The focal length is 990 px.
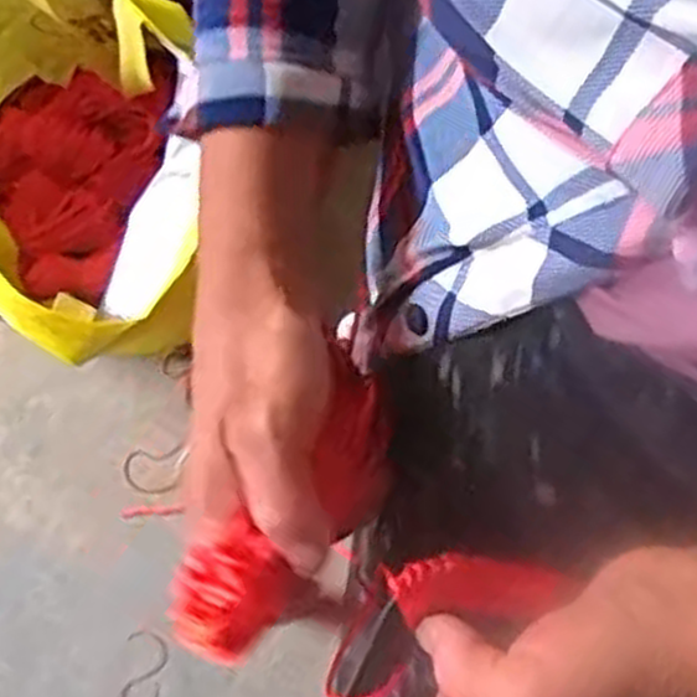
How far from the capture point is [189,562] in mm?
362

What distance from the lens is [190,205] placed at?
63.3 centimetres

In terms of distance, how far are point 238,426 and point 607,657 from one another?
0.149m

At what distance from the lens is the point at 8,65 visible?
0.762m

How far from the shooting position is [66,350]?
617 millimetres

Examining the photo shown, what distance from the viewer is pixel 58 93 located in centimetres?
79.6

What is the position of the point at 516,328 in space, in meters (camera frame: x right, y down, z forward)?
(0.065, -0.008, 0.379)

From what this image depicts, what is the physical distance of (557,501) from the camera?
389 mm

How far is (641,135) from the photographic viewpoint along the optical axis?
280 millimetres

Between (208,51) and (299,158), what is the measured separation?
55 mm

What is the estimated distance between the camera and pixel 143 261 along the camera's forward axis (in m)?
0.634

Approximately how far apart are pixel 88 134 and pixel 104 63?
72mm

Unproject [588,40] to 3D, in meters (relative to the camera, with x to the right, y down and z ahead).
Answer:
(0.070, -0.090, 0.282)

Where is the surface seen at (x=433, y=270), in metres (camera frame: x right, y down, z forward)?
(0.035, -0.032, 0.401)

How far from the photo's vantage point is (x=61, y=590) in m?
0.783

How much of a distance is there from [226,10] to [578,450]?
0.223 metres

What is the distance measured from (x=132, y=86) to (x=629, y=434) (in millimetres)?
486

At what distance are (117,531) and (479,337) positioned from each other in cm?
48.5

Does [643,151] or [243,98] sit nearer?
[643,151]
